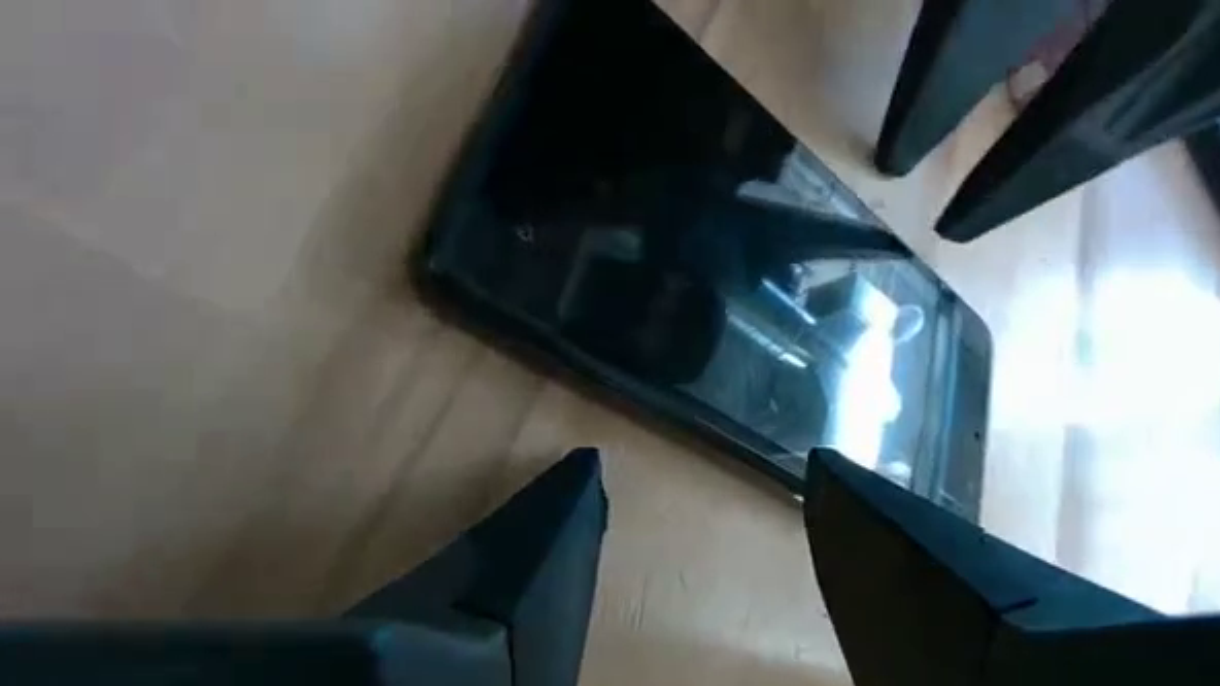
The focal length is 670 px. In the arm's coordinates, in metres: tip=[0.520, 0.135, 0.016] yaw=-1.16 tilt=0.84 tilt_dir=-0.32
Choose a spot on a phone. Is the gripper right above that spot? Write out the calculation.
Phone: pixel (701, 351)
Spot straight below the gripper: (682, 486)
Gap right in the picture ≈ -0.001 m
Gap up in the picture ≈ 0.023 m
Picture right, in the arm's axes = (cos(yaw), sin(yaw)) = (cos(-1.16), sin(-1.16)) = (0.399, -0.917)
Picture up, in the arm's axes = (-sin(yaw), cos(yaw)) = (0.917, 0.399)
Move = gap right × picture right + gap up × picture up = -0.001 × (0.399, -0.917) + 0.023 × (0.917, 0.399) = (0.021, 0.010) m
Target = tip + move = (0.520, 0.135) + (0.021, 0.010) = (0.541, 0.145) m
Distance to move = √(0.021² + 0.010²) = 0.023 m
Lined up (within 0.02 m)? 0.023 ≥ 0.02, so no
